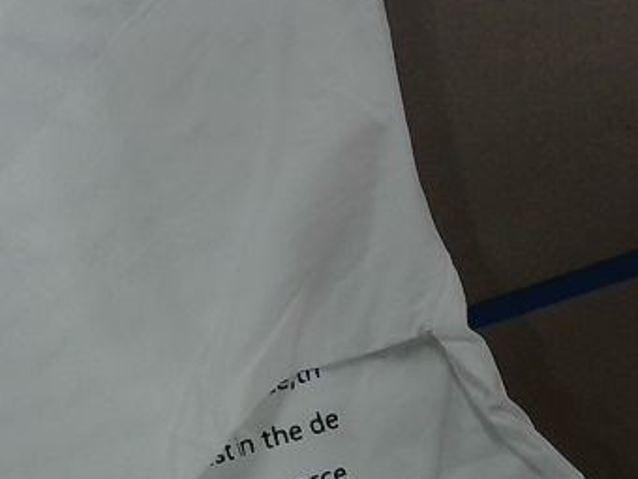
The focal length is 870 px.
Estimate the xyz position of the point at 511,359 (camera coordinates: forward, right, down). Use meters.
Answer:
(0.348, 0.077, 0.048)

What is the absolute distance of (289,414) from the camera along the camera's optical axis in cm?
36.4

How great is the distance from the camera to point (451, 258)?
1.164ft

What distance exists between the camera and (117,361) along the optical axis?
39.4 cm

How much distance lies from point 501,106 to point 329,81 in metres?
0.074

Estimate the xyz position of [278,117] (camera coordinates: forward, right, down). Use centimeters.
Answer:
(38.7, -1.8, -5.4)

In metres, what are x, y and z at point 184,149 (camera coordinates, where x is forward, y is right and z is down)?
(0.402, -0.062, -0.041)

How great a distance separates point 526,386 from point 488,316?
3.1 centimetres

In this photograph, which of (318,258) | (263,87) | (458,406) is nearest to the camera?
(458,406)

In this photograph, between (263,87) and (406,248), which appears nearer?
(406,248)

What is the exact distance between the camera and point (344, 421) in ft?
1.173

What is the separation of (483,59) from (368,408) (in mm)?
154

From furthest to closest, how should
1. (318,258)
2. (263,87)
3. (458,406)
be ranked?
(263,87) → (318,258) → (458,406)

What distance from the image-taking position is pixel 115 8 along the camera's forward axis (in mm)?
428

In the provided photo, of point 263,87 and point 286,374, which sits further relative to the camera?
point 263,87

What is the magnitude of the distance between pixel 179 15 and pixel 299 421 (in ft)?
0.650

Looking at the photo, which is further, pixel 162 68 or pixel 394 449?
pixel 162 68

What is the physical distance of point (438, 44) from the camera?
0.378 m

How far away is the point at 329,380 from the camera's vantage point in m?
0.361

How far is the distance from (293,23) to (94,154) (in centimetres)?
11.4

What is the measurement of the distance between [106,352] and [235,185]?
0.098m

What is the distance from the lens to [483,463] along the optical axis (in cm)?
33.8

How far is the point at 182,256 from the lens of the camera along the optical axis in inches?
15.44
